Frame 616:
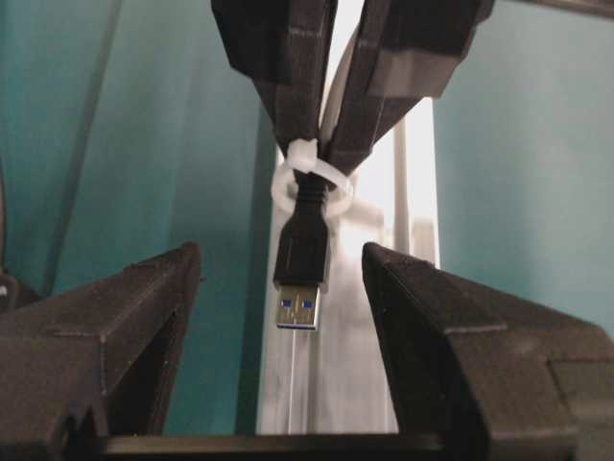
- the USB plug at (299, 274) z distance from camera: 163 millimeters
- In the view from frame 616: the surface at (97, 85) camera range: 274 millimeters
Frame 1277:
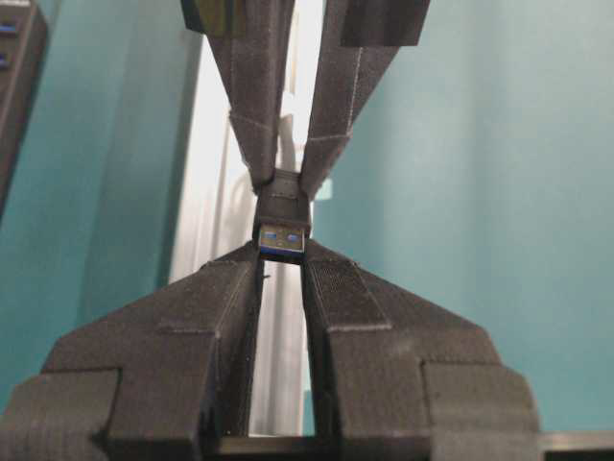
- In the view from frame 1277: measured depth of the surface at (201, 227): 279 millimeters
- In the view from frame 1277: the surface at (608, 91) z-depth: 344 millimeters
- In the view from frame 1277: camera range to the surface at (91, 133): 312 millimeters
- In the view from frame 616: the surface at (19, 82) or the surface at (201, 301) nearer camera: The surface at (201, 301)
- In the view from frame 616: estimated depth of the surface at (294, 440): 75 millimeters
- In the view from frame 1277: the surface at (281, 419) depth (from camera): 246 millimeters
